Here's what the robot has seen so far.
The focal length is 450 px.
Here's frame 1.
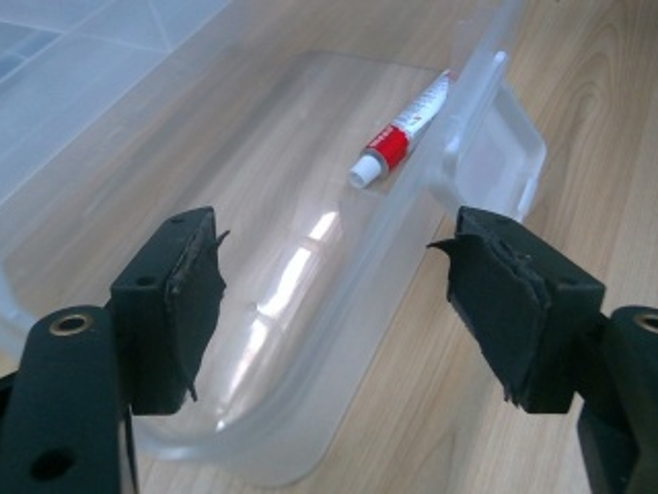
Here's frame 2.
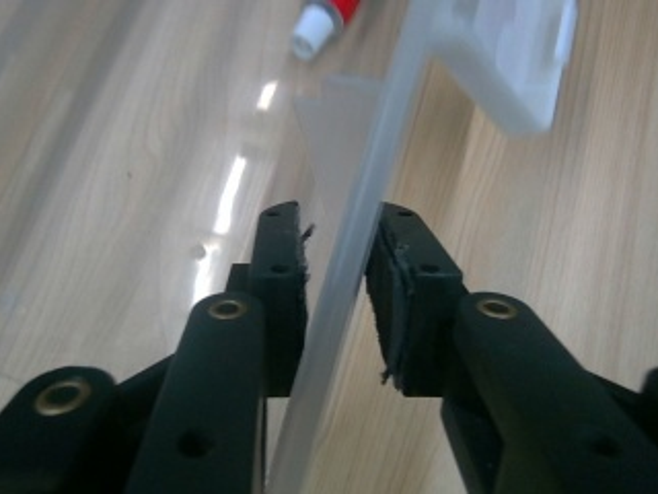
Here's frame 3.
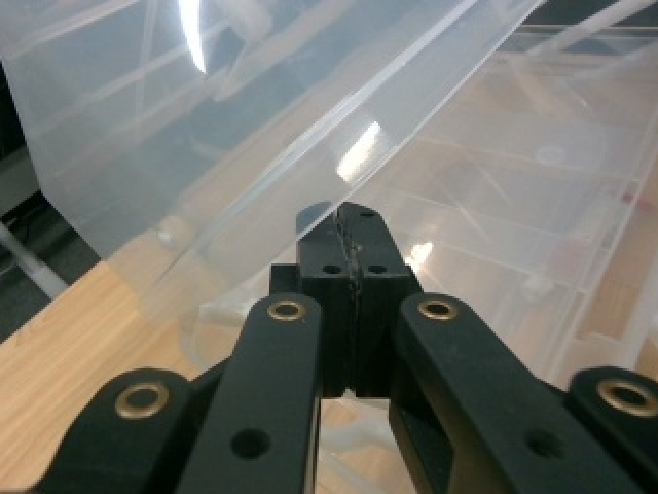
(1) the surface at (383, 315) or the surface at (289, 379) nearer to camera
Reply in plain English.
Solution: The surface at (289, 379), it seems.
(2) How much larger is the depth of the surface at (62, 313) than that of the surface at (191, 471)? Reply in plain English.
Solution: The surface at (62, 313) sits 0.355 meters further back.
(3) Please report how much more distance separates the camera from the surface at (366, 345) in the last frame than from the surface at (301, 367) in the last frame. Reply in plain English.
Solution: It's 0.027 meters deeper.
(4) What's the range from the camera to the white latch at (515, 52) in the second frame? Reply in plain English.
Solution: The camera is 0.125 meters from the white latch at (515, 52) in the second frame.
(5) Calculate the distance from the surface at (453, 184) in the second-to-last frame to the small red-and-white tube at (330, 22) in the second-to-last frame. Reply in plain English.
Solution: Best guess: 0.087 meters.
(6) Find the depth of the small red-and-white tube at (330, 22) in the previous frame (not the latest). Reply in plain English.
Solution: 0.190 meters, roughly.
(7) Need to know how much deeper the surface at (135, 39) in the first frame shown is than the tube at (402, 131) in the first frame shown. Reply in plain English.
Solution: 0.119 meters farther.
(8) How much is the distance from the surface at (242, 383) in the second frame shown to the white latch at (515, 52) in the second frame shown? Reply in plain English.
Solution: I get 0.116 meters.
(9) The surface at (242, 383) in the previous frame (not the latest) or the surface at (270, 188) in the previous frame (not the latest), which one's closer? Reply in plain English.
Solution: The surface at (242, 383) in the previous frame (not the latest) is closest.
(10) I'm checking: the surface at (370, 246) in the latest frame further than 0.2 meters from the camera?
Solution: No
